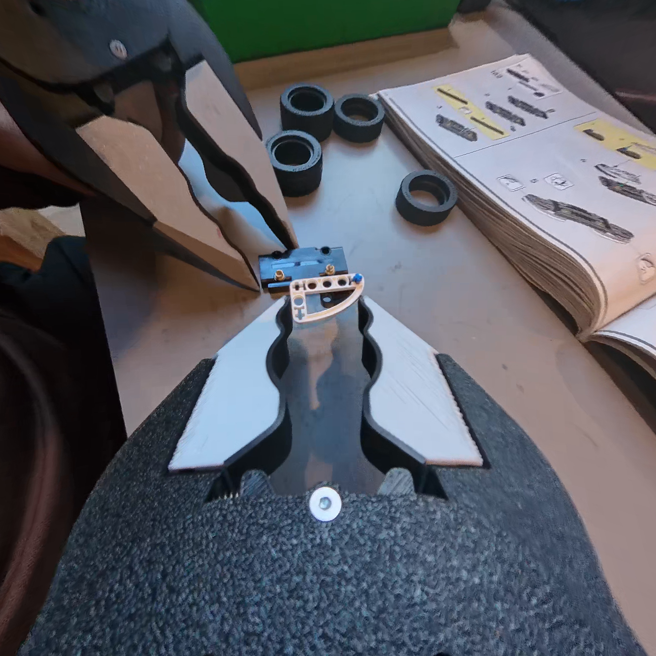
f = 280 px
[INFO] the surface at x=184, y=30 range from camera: 12.7 centimeters.
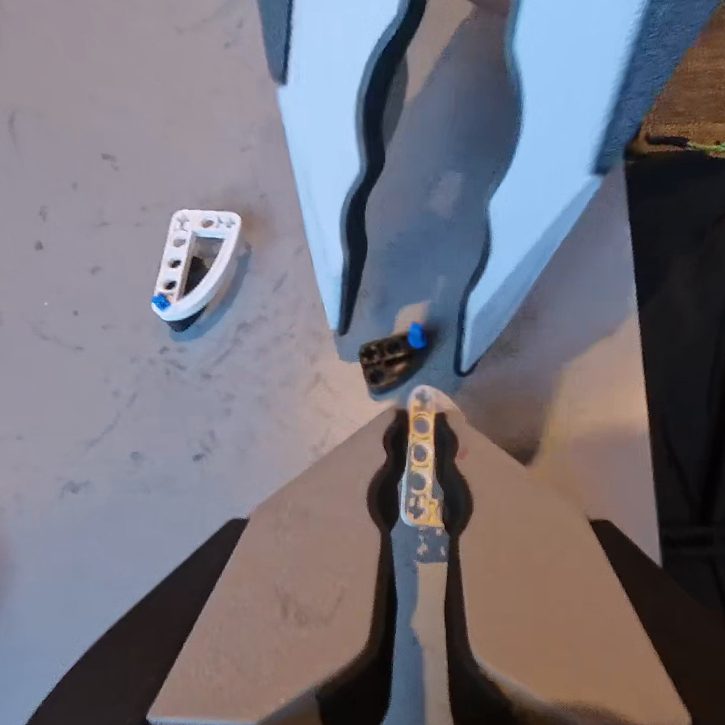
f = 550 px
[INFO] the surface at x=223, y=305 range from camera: 20.6 centimeters.
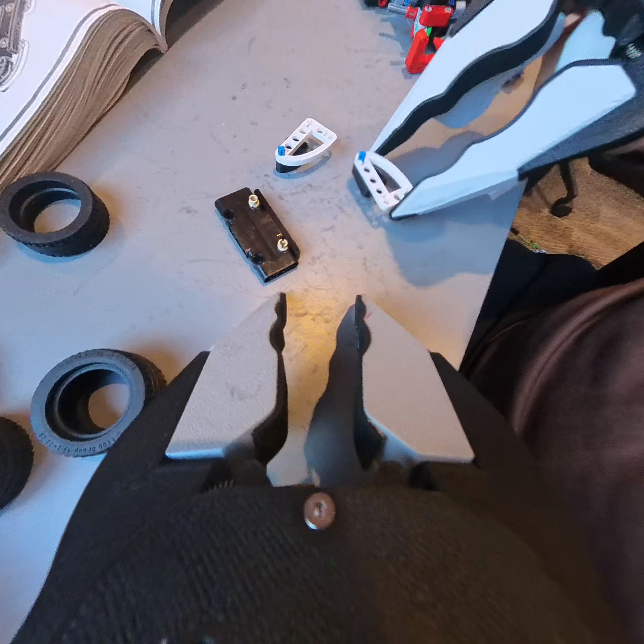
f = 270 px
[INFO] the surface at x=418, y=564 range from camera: 4.3 centimeters.
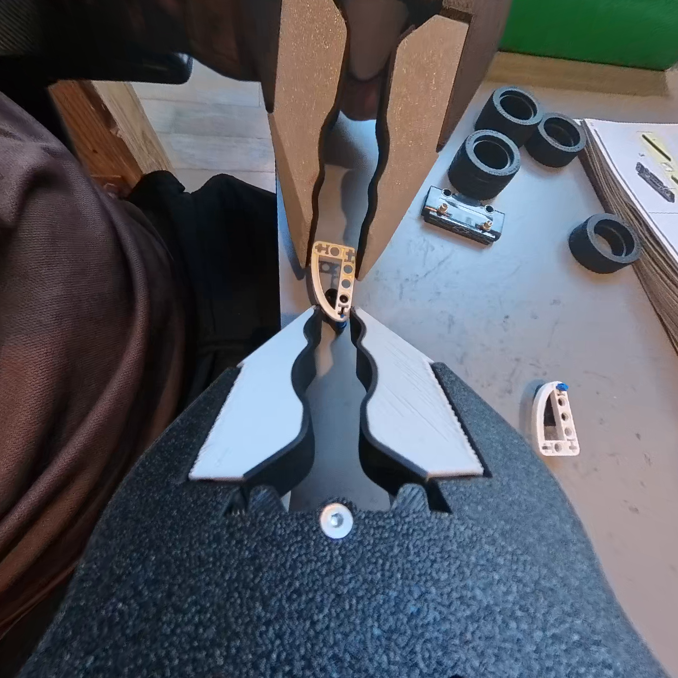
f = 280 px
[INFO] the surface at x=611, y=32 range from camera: 25.8 centimeters.
